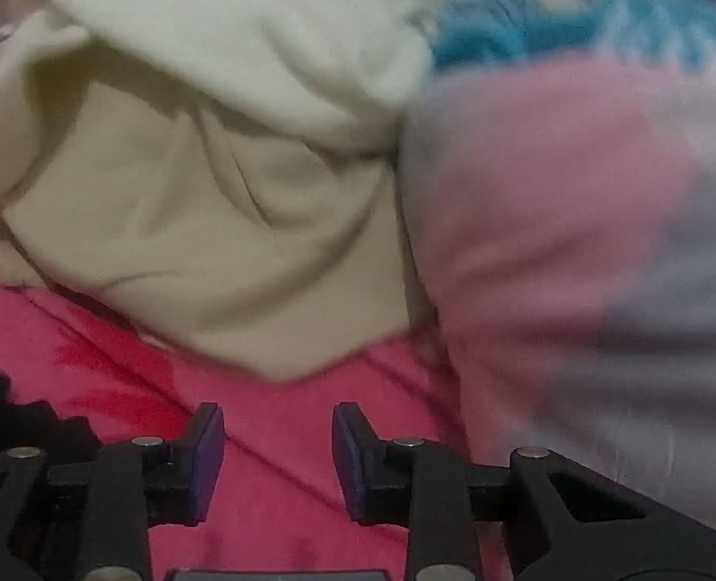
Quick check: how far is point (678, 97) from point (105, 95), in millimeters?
350 mm.
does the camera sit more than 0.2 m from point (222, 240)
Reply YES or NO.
YES.
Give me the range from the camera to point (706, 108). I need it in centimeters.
18.4 cm.
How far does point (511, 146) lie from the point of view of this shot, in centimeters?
26.0 cm.
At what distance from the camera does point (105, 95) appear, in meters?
0.355 m.
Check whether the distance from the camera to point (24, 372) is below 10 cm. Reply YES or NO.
NO.
